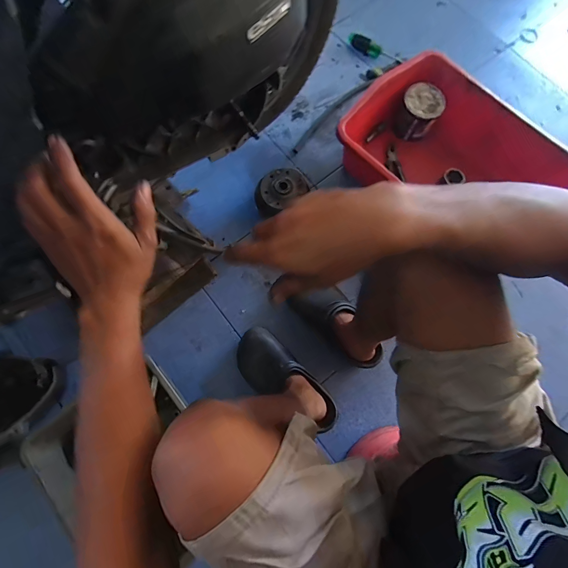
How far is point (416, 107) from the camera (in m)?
0.77
